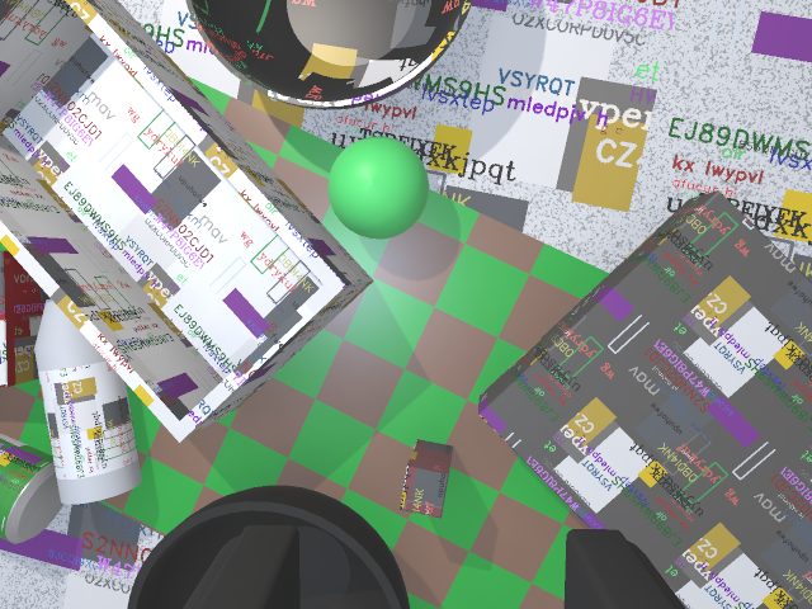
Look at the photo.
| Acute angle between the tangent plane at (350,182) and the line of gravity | 67° |
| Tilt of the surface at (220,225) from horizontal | 0° |
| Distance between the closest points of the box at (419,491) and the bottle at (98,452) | 6.6 inches |
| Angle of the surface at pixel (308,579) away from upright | 90° |
